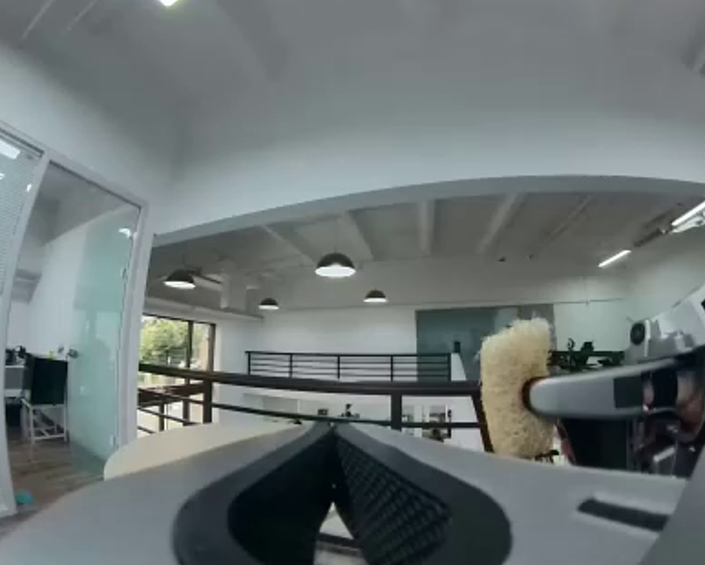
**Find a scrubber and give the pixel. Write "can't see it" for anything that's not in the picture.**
<514, 386>

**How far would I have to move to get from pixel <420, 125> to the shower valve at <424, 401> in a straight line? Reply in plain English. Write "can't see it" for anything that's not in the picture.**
can't see it

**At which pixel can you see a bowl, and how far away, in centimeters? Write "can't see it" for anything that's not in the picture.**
can't see it

